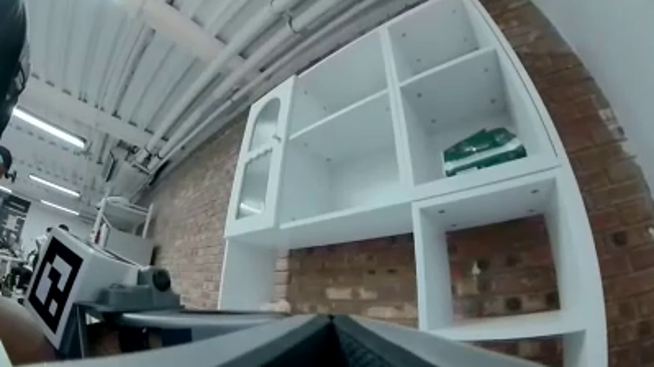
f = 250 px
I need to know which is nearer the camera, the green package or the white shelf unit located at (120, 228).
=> the green package
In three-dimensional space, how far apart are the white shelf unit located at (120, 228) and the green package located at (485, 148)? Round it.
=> 195 inches
